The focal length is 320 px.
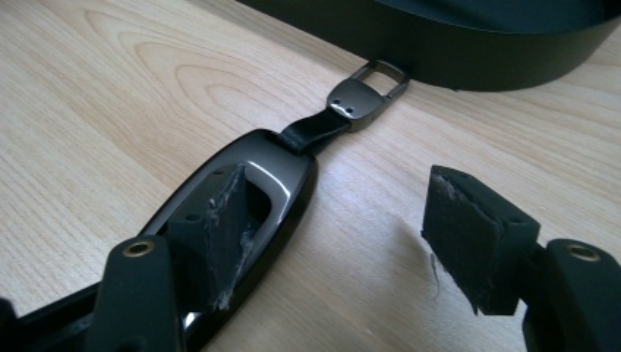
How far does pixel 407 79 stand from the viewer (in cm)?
14.3

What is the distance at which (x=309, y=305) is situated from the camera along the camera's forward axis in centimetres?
10.0

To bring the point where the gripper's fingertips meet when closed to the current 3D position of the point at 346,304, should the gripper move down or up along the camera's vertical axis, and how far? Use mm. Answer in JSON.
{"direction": "down", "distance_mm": 34}

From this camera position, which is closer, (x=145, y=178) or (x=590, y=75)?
(x=145, y=178)

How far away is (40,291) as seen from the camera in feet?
0.339

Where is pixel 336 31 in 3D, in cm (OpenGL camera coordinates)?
(1.2, 6.8, -15.1)

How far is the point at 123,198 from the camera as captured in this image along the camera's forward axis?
0.119 m

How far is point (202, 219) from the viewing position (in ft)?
0.216

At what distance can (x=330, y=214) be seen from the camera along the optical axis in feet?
0.377

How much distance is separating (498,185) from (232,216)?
0.100m

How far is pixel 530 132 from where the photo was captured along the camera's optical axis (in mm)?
132

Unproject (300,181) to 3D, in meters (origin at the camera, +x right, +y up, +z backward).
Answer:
(-0.003, -0.002, -0.109)

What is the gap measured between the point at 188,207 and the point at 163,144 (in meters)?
0.072

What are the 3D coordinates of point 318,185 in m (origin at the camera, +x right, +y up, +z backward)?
(0.003, -0.004, -0.121)

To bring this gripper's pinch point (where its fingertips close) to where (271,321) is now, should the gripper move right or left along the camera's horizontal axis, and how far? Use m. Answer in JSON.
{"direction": "left", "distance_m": 0.021}

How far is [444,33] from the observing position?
0.402 ft

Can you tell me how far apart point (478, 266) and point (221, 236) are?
0.191 feet

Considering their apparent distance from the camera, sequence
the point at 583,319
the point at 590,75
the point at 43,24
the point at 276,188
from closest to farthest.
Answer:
the point at 583,319 → the point at 276,188 → the point at 590,75 → the point at 43,24

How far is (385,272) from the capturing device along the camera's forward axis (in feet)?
0.344

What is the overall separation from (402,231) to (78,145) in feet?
0.439

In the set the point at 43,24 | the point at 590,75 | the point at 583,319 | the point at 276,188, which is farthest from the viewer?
the point at 43,24

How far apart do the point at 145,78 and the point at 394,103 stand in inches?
4.57

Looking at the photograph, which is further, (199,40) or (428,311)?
(199,40)

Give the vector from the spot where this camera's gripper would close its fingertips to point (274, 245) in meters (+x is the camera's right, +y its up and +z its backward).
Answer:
(-0.020, -0.015, 0.013)

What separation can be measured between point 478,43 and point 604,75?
3.01 inches

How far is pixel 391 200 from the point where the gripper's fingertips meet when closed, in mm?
22

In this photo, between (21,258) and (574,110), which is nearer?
(21,258)
